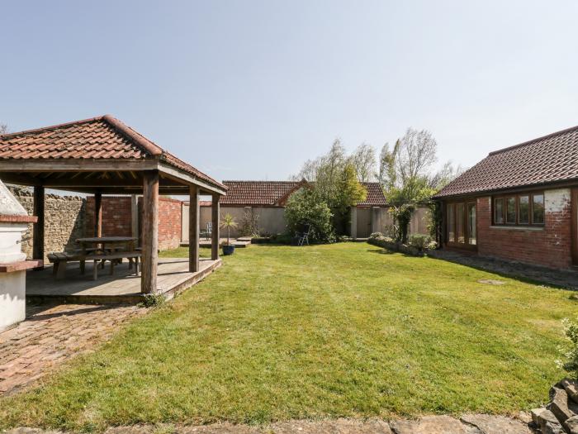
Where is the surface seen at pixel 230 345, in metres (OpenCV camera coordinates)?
(-0.76, 1.68, 3.85)

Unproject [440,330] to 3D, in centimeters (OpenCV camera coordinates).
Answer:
(226, 168, 436)

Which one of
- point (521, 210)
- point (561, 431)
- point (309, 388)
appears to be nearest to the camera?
point (561, 431)

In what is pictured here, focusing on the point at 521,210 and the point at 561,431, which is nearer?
the point at 561,431

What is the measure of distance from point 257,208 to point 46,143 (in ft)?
50.8

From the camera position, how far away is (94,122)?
278 inches

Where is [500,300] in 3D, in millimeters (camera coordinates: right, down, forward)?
(4339, 1709, 6004)

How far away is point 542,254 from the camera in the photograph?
9.55m

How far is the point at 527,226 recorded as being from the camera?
33.7ft

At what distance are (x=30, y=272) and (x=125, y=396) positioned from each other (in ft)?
24.2

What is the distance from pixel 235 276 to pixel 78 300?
3.74 metres

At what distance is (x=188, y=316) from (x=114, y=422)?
2.60 meters

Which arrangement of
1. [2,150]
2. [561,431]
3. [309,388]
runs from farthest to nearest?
[2,150] → [309,388] → [561,431]

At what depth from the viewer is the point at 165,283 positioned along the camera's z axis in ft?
21.5

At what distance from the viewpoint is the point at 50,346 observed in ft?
12.2

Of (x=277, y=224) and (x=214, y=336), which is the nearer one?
(x=214, y=336)

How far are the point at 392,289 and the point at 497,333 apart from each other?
2633 millimetres

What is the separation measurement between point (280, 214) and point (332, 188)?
4167 millimetres

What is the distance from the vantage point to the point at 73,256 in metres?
6.55

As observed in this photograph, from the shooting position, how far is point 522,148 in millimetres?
13836

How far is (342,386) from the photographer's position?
2.91m

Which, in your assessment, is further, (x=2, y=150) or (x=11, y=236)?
(x=2, y=150)

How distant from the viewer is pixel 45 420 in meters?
2.41
